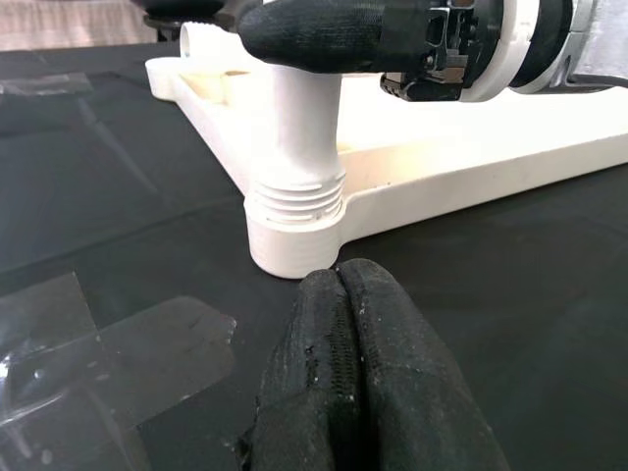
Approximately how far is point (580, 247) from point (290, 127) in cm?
18.8

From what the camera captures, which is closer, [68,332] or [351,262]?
[351,262]

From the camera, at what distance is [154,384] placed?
0.441ft

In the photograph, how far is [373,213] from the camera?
20.4 cm

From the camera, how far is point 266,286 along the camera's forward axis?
0.180 meters

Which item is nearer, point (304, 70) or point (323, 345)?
point (323, 345)

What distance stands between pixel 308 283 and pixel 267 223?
0.086 meters

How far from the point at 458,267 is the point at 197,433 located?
14.3 centimetres

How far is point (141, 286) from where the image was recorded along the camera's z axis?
0.173 metres

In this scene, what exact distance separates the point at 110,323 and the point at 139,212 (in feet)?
0.275

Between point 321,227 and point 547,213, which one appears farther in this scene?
point 547,213

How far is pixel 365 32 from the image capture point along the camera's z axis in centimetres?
11.0

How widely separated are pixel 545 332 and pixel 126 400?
16.7cm

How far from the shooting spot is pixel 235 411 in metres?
0.128

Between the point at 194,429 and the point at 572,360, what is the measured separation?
5.77 inches

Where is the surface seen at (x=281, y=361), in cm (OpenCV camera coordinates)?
(-0.6, 2.0, 6.5)

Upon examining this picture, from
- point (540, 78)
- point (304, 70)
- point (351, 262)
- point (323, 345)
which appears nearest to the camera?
point (323, 345)

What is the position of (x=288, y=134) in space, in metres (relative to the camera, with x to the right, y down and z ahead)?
(-0.010, -0.038, 0.147)

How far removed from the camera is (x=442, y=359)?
0.207ft

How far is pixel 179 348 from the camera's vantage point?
147mm

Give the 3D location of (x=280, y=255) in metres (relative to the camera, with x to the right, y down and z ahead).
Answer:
(-0.016, 0.007, 0.174)

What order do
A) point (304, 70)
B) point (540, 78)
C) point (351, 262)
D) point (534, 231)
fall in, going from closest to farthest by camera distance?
point (351, 262)
point (304, 70)
point (540, 78)
point (534, 231)

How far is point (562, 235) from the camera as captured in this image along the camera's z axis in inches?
9.29
